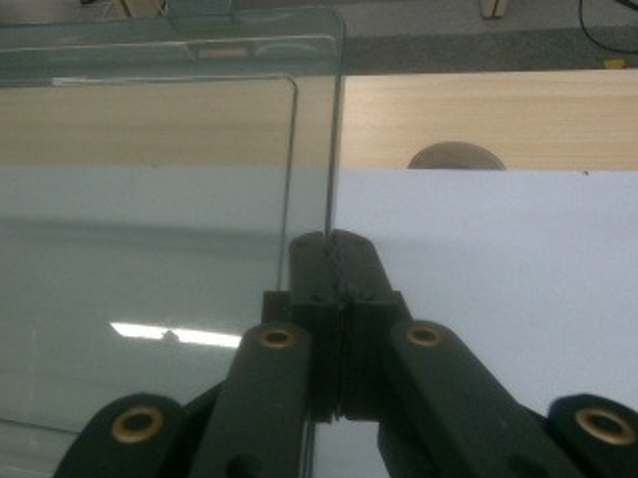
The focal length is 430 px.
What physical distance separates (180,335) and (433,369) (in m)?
0.12

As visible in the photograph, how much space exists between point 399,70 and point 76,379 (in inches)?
52.12

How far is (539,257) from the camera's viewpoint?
174 mm

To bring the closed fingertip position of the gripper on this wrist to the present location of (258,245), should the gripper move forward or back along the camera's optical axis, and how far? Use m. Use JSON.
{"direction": "forward", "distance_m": 0.072}

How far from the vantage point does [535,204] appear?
0.19 metres

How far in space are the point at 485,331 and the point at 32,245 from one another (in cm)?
20.0

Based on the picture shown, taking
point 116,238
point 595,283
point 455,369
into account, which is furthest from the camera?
point 116,238

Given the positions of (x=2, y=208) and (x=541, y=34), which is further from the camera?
(x=541, y=34)

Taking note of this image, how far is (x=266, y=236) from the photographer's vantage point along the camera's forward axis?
187 millimetres

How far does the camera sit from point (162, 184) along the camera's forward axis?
21.0 cm

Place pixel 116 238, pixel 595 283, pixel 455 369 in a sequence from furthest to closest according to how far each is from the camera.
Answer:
pixel 116 238, pixel 595 283, pixel 455 369

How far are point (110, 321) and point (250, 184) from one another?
0.09 meters

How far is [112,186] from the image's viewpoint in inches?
8.35

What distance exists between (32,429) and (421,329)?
0.15 meters

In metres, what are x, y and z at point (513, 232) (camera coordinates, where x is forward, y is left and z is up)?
(0.181, -0.078, 0.003)

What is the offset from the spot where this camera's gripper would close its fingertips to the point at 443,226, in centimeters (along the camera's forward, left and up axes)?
(7.3, -5.1, 1.4)

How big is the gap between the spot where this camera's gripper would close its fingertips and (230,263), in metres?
0.08

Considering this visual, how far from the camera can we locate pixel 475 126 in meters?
0.25

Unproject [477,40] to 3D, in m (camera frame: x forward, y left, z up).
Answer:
(1.356, -0.481, 0.606)

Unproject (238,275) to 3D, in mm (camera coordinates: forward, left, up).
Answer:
(177, 34, -15)

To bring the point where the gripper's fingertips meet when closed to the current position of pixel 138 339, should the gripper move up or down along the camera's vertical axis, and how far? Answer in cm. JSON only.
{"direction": "down", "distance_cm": 3.1}

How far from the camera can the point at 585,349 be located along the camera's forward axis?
0.504 feet

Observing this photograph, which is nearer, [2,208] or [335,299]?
[335,299]

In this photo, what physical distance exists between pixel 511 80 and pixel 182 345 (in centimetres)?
23.7

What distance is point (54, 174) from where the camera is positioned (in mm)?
220

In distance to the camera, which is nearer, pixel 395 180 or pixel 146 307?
pixel 146 307

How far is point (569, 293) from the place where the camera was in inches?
6.51
